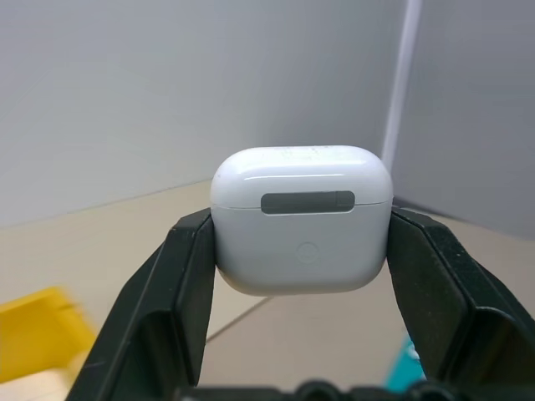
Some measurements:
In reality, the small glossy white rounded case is 5 centimeters wide.
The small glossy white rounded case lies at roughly 9 centimeters from the camera.
